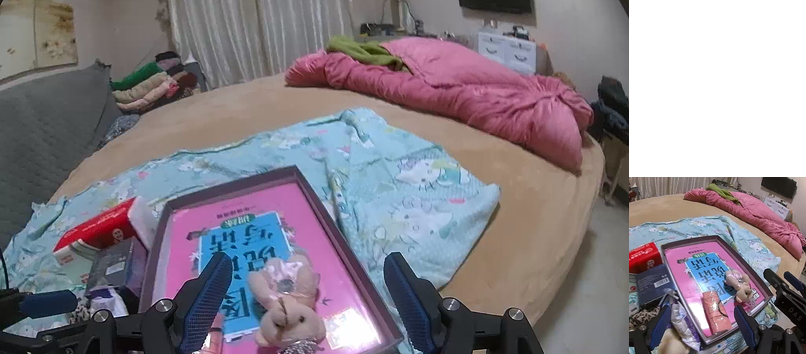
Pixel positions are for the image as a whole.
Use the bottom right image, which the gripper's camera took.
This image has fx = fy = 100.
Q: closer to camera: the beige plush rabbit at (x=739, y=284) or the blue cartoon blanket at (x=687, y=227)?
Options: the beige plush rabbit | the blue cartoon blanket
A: the beige plush rabbit
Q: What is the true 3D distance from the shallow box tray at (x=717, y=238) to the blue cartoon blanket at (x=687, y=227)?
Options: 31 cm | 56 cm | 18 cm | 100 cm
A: 18 cm
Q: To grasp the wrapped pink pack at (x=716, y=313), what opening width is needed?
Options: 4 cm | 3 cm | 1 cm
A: 4 cm
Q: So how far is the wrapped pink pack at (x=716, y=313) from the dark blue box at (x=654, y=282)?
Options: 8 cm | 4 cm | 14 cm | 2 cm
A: 14 cm
